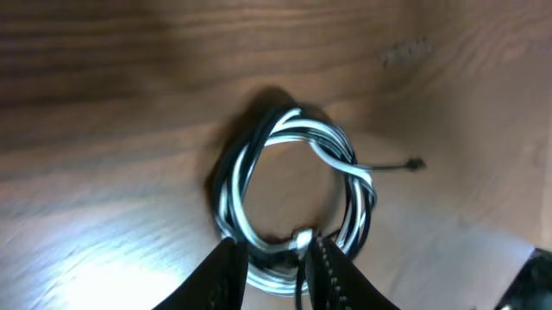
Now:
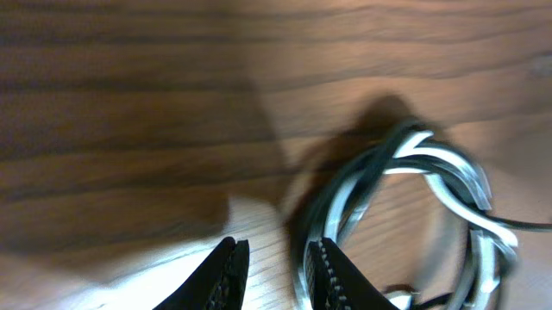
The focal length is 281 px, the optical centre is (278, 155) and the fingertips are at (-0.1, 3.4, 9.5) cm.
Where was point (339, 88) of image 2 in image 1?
[231, 86]
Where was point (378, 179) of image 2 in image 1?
[265, 146]
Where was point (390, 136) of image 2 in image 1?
[267, 115]
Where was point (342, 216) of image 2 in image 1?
[243, 175]
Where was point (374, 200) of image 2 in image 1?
[269, 162]
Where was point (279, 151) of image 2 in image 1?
[190, 135]
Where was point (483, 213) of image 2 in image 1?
[352, 165]
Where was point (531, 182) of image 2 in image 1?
[397, 141]
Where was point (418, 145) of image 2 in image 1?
[291, 120]
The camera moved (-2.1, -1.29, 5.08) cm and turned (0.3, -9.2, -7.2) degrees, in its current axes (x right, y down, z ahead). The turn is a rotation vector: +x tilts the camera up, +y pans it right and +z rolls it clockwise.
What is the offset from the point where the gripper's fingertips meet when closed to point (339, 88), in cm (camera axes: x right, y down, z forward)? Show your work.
Match in image 1: (231, 86)
Lens distortion: small
Without the rotation = (231, 86) rotated by (-0.3, 9.2, 7.2) degrees = (285, 86)
Parallax in x = 285 - 339 = -54 px
Pixels from centre = 285 - 278 = 7 px
Depth = (focal length · move right - pixels from centre · move ahead) / parallax = (281 · (-2.1) - 7 · 5.08) / (-54) = (-590.1 - 35.56) / (-54) = -625.66 / (-54) = 11.6 cm
Right of the camera = (x - centre x) · depth / focal length = (339 - 278) · 11.6 / 281 = 2.5 cm
Down from the camera = (y - centre y) · depth / focal length = (88 - 155) · 11.6 / 281 = -2.8 cm
From the fingertips = (right, down, depth) - fingertips = (2.5, -2.8, 11.6) - (-0.1, 3.4, 9.5) = (2.6, -6.2, 2.1) cm
Would the fingertips close on that exact spot? no
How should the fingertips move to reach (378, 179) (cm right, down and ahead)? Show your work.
Match in image 1: (265, 146)
Lens distortion: small
Without the rotation = (265, 146) rotated by (-0.3, 9.2, 7.2) degrees = (311, 149)
Parallax in x = 311 - 378 = -67 px
Pixels from centre = 311 - 278 = 33 px
Depth = (focal length · move right - pixels from centre · move ahead) / parallax = (281 · (-2.1) - 33 · 5.08) / (-67) = (-590.1 - 167.64) / (-67) = -757.74 / (-67) = 11.3 cm
Right of the camera = (x - centre x) · depth / focal length = (378 - 278) · 11.3 / 281 = 4.0 cm
Down from the camera = (y - centre y) · depth / focal length = (179 - 155) · 11.3 / 281 = 1.0 cm
From the fingertips = (right, down, depth) - fingertips = (4.0, 1.0, 11.3) - (-0.1, 3.4, 9.5) = (4.1, -2.4, 1.8) cm
Would the fingertips close on that exact spot? no
